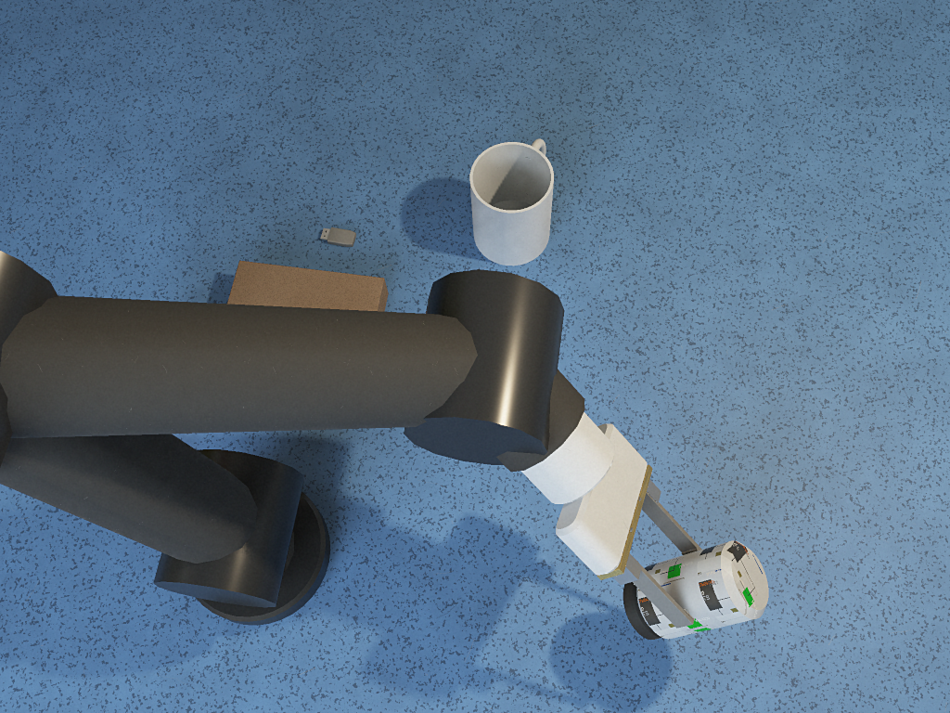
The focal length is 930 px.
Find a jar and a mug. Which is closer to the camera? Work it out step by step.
Jar: pixel (701, 591), depth ≈ 75.0 cm
Mug: pixel (512, 189), depth ≈ 106.8 cm
Depths: 75.0 < 106.8
Closer to the camera: jar
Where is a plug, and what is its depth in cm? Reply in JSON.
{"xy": [339, 237], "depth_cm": 107.2}
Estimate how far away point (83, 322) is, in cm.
52.3
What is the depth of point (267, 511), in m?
0.808
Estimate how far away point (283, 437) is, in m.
0.986
